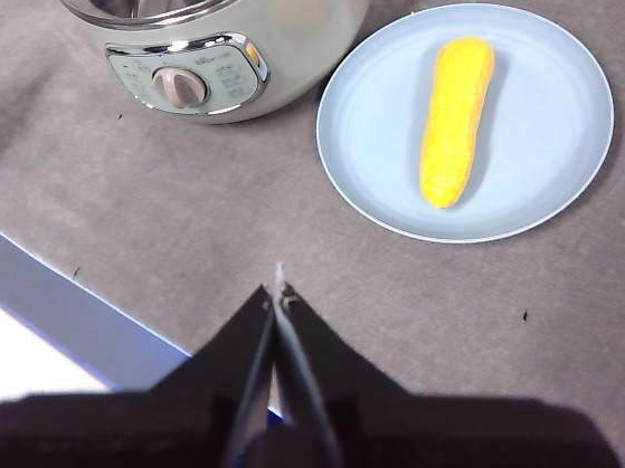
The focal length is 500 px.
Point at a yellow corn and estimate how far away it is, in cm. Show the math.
Position in the image: (466, 59)
Edges: (429, 116), (478, 127)
Size in pixels = sqrt((478 - 429)^2 + (127 - 116)^2) = 50 px
Physical size ≈ 3.3 cm
Depth = focal length * physical size / size in pixels = 500 * 3.3 / 50 = 33.0 cm
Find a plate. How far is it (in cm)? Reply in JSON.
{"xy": [547, 118], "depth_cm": 36.1}
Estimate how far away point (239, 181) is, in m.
0.42
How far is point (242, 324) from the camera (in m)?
0.10
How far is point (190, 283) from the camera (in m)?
0.40
